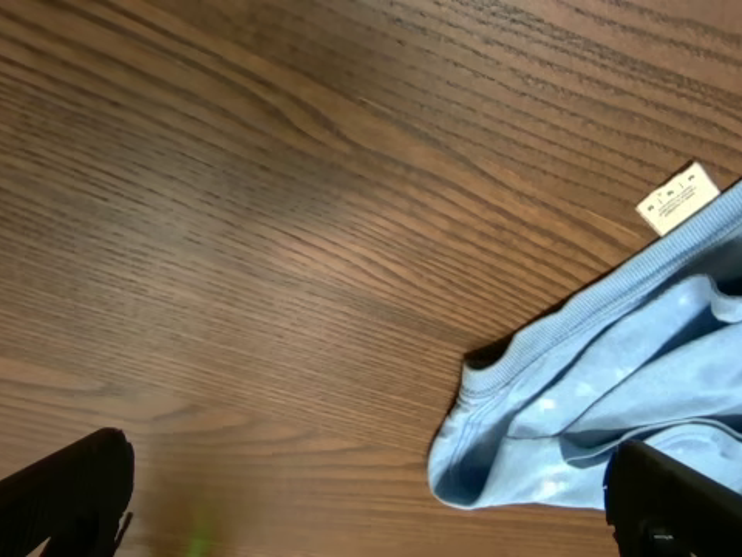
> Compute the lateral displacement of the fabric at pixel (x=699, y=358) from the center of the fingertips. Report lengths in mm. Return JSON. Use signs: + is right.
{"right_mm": 154}
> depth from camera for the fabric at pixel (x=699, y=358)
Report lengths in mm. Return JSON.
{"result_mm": 235}
